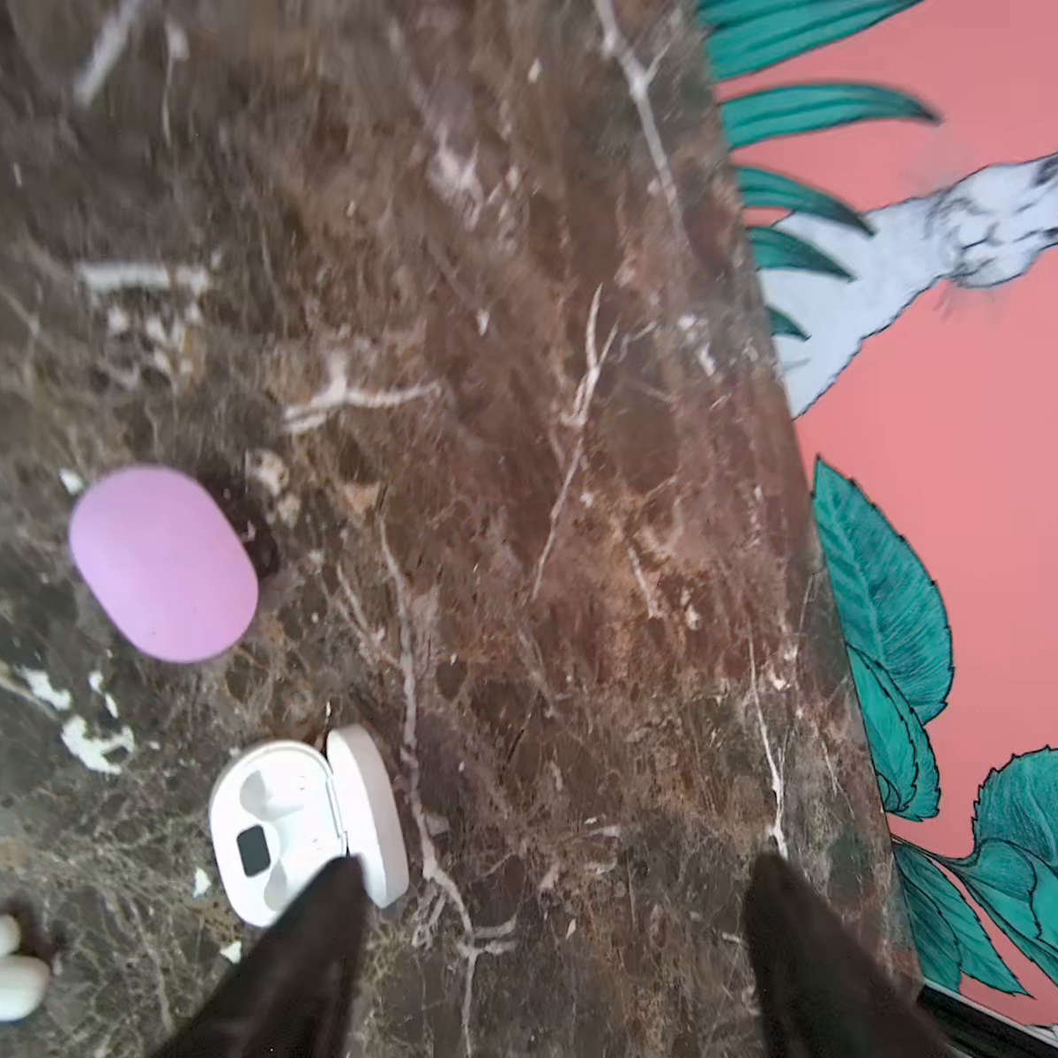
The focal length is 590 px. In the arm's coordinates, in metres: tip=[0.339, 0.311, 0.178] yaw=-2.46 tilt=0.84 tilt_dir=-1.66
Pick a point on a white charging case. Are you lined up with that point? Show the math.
White charging case: at (302, 806)
Going straight down, the gripper lands at: (273, 730)
Gap right in the picture ≈ 0.007 m
Gap up in the picture ≈ -0.023 m
Picture right, in the arm's axes = (cos(yaw), sin(yaw)) = (cos(-2.46), sin(-2.46)) = (-0.777, -0.630)
Picture up, in the arm's axes = (-sin(yaw), cos(yaw)) = (0.630, -0.777)
Move = gap right × picture right + gap up × picture up = 0.007 × (-0.777, -0.630) + (-0.023) × (0.630, -0.777) = (-0.020, 0.013) m
New position = tip + move = (0.339, 0.311) + (-0.020, 0.013) = (0.319, 0.324) m
Length of the move = √((-0.020)² + 0.013²) = 0.024 m
Lined up (within 0.02 m)? 0.024 ≥ 0.02, so no
